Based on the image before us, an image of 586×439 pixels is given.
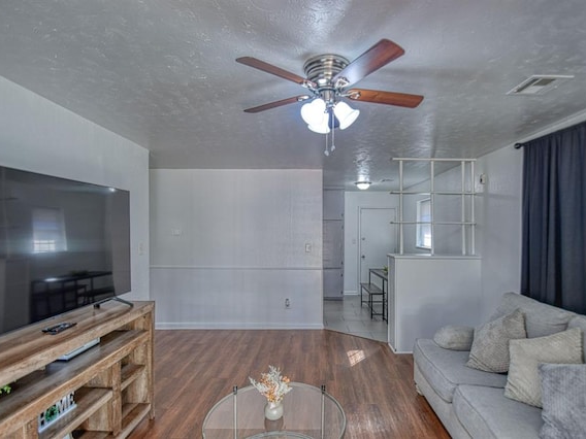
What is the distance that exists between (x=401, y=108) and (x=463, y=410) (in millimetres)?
2045

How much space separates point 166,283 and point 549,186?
189 inches

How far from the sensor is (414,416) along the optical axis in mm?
2509

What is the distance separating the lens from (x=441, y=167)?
182 inches

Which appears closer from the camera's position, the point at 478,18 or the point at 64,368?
the point at 478,18

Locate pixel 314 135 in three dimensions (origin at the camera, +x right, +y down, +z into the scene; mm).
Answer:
(206, -803, 3032)

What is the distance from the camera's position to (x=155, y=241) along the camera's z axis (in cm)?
485

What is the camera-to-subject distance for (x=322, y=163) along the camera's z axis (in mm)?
4348

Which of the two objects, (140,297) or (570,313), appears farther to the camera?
(140,297)

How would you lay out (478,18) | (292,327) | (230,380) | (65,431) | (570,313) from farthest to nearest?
(292,327), (230,380), (570,313), (65,431), (478,18)

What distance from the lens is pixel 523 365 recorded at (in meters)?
1.91

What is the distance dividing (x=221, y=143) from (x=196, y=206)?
1.75 meters

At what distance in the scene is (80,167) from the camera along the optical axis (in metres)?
2.57

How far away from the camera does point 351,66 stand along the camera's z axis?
135cm

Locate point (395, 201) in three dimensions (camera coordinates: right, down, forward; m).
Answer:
(2.43, -0.42, 7.42)

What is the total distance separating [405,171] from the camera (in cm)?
485

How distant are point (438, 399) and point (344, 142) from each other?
239cm

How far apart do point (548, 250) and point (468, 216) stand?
1.60 m

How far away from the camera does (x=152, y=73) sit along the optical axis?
5.96 feet

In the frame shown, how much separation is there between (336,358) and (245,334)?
146 centimetres

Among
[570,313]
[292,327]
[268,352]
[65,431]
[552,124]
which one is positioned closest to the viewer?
[65,431]

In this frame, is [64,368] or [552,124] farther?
[552,124]

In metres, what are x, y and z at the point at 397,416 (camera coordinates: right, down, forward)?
(0.84, 1.58, 2.51)
